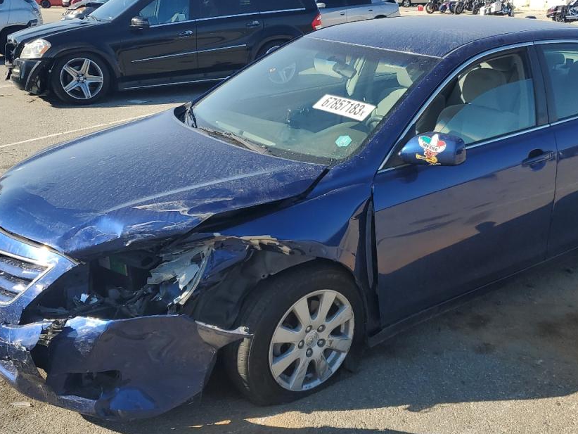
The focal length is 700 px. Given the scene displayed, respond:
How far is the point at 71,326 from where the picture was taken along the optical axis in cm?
289

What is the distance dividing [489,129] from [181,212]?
1.81 m

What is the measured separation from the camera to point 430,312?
3651 millimetres

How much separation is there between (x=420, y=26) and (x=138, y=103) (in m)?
7.46

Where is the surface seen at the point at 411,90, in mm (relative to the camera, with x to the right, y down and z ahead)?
(644, -665, 3630)

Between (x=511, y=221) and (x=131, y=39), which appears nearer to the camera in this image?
(x=511, y=221)

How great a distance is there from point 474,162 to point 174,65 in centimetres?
804

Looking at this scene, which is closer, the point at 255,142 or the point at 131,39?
the point at 255,142

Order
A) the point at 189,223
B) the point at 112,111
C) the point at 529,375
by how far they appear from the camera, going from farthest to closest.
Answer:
the point at 112,111 > the point at 529,375 > the point at 189,223

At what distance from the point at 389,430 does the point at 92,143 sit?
92.6 inches

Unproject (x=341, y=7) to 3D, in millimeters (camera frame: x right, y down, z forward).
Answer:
(1164, -4628, 15423)

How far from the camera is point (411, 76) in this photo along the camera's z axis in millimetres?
3731

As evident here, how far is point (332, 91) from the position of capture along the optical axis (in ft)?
13.2

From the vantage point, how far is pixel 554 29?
4.27 metres

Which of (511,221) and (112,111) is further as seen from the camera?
(112,111)

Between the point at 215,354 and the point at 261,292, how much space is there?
33cm

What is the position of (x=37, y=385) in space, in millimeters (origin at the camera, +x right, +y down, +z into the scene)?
(-1040, 700, 3005)

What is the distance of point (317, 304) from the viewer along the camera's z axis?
3244 mm

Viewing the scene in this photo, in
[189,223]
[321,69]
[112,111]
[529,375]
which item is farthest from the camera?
[112,111]

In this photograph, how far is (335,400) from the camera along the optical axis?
11.0 ft

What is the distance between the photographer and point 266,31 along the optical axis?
11.4 metres

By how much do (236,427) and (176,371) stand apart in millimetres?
437

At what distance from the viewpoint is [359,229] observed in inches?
129
